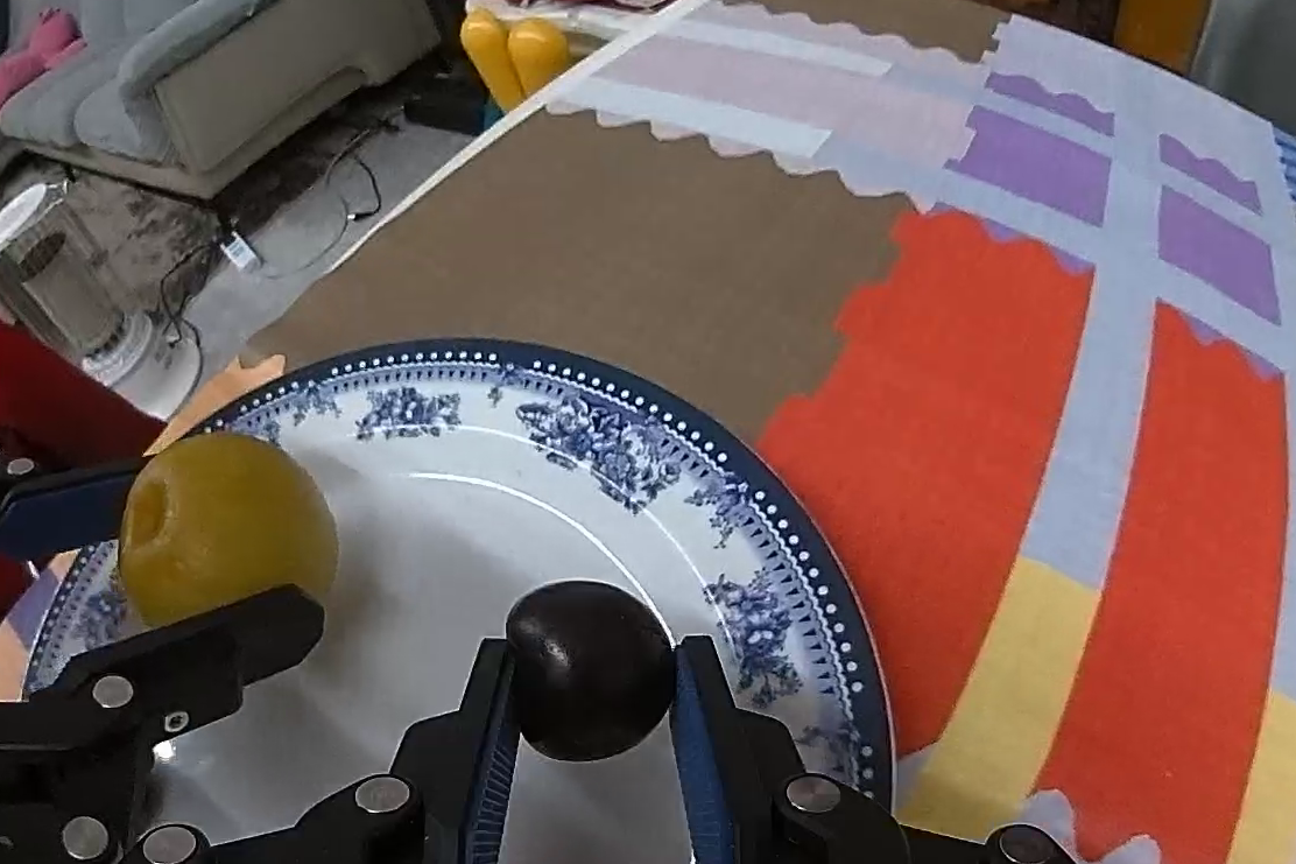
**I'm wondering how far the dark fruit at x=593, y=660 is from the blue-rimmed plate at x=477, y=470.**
84 millimetres

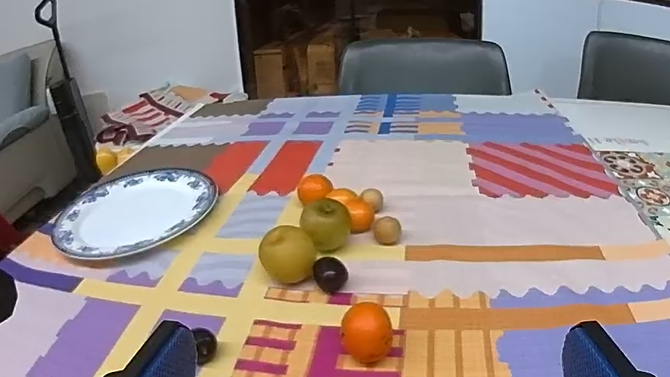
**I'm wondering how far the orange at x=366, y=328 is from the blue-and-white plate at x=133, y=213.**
365 millimetres

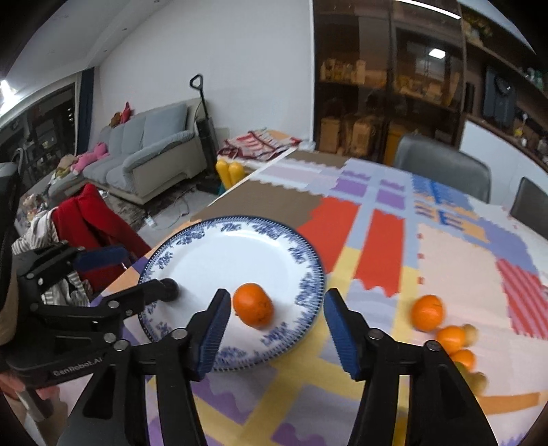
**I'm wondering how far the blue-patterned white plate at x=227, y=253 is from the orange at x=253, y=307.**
116 millimetres

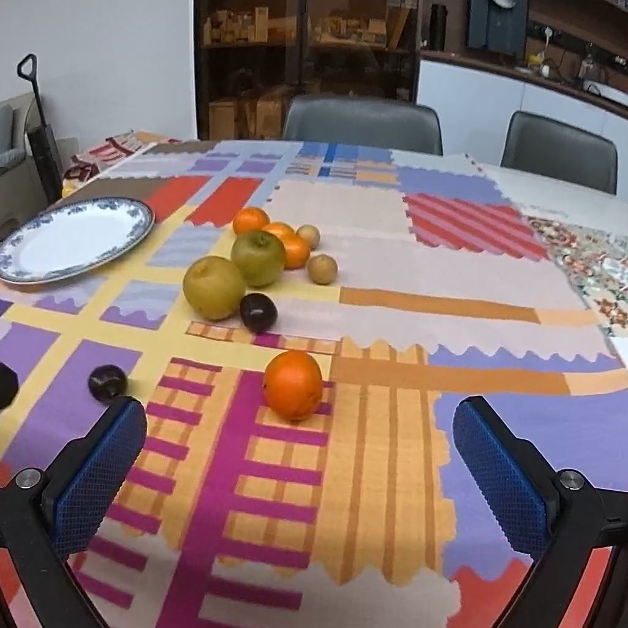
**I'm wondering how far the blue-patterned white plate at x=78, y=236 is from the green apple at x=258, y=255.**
266 millimetres

